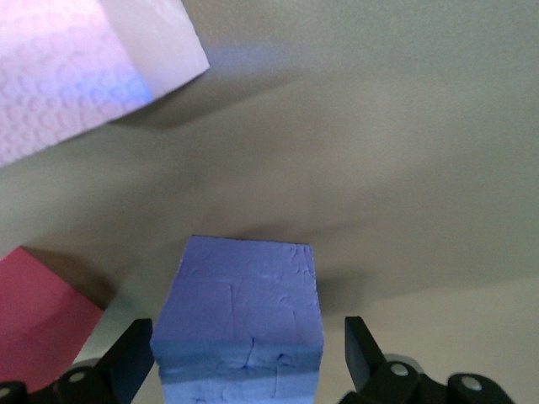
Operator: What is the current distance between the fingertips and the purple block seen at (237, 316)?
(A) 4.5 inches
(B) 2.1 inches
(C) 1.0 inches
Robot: B
